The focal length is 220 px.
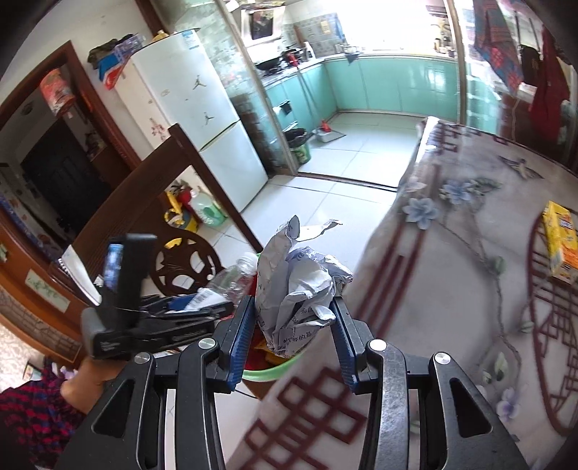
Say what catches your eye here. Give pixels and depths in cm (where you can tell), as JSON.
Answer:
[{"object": "crumpled paper wad", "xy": [303, 285], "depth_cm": 10.2}, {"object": "bench", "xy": [451, 253], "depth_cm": 24.0}, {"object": "yellow carton", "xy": [559, 238]}]

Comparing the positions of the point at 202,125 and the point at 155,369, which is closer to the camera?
the point at 155,369

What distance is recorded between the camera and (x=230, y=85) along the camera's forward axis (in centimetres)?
134.7

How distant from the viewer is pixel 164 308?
23.7cm

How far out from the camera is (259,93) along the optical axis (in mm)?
1279

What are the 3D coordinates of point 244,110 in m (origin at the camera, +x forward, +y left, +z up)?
(1.505, 0.358, 1.052)

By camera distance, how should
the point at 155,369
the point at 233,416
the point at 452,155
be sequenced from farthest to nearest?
1. the point at 233,416
2. the point at 452,155
3. the point at 155,369

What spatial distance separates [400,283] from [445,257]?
0.250ft

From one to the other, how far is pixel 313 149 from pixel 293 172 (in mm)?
426

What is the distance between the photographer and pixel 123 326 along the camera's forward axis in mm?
133

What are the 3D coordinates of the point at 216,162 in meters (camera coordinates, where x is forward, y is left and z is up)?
(1.402, 0.503, 0.563)

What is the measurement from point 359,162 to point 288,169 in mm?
594

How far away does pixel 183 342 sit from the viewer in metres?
0.165

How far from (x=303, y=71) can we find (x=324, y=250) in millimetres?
1830

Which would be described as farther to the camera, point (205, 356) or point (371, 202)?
point (371, 202)

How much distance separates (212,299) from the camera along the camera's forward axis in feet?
0.857

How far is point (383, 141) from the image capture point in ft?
5.714

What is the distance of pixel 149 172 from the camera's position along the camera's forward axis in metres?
0.374
